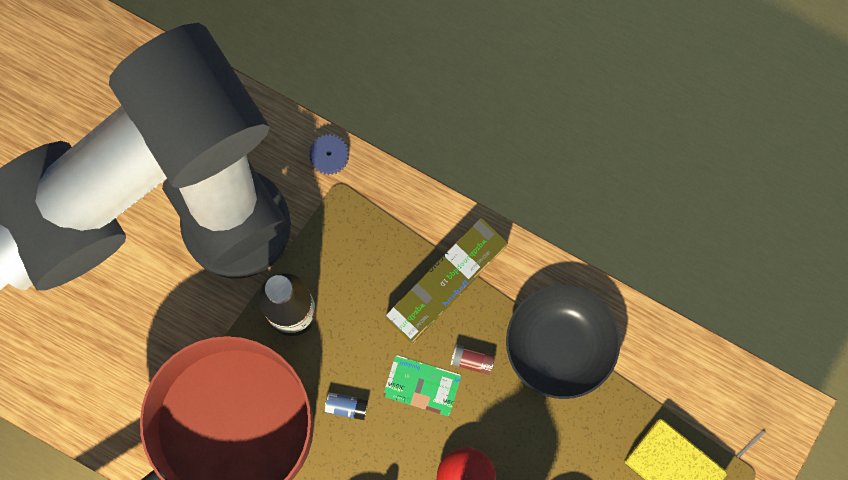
Query: Compute the depth of the gear at pixel (325, 149) in camera coordinates.
Result: ~2.16 m
Query: So how far away from us is the bottle at pixel (288, 304) in this picture?
Result: ~1.95 m
Query: Compare the depth of point (32, 155) and point (252, 286). Which is farther?
Result: Point (252, 286)
